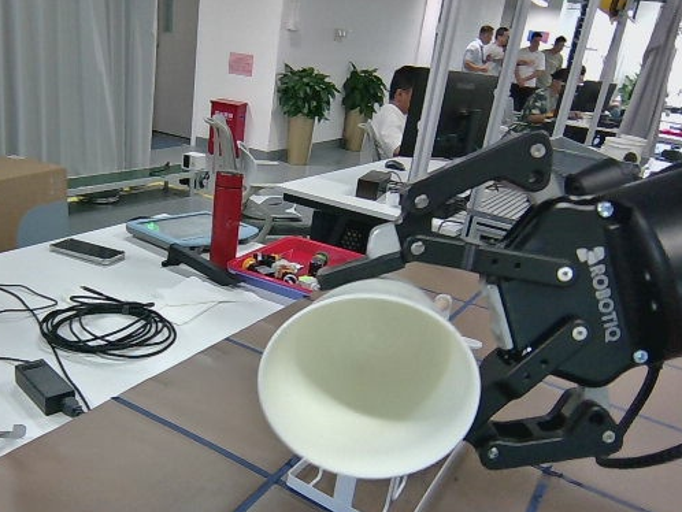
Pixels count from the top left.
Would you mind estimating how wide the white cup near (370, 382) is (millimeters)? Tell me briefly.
Probably around 95 mm.

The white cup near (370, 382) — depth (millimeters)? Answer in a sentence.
It's 309 mm away.

